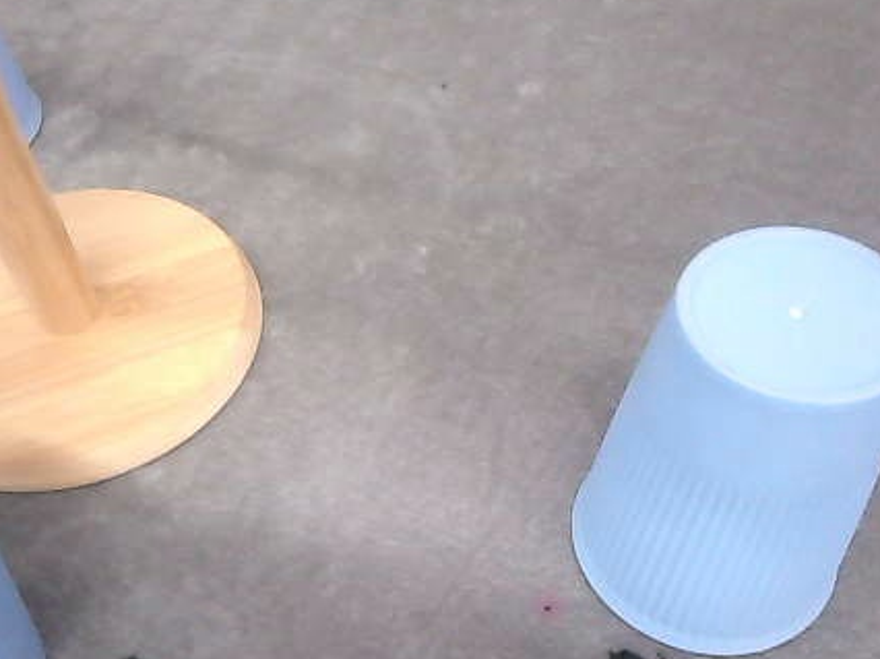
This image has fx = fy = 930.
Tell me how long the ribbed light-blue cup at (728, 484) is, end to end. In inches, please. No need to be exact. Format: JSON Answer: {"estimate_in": 5}
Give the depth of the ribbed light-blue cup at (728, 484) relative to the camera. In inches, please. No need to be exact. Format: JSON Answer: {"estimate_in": 9}
